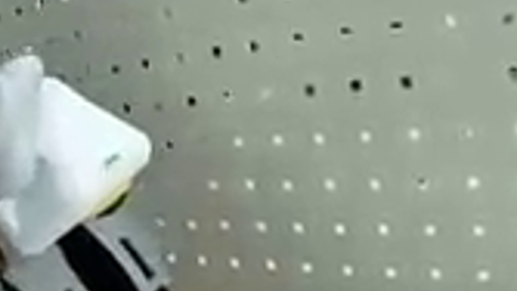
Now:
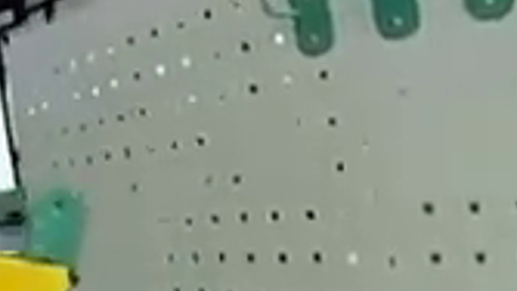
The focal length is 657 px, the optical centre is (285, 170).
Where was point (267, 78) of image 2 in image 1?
out of view
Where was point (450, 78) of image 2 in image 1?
out of view
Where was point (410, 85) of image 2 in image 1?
out of view
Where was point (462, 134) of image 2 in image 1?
out of view
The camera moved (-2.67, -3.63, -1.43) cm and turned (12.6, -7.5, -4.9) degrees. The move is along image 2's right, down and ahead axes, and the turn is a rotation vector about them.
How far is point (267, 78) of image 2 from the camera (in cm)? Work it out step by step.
Same point in image 1: out of view, so can't triangulate
Depth by eye ≈ 38.1 cm
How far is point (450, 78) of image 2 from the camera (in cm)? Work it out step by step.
Same point in image 1: out of view, so can't triangulate
Depth by eye ≈ 31.3 cm
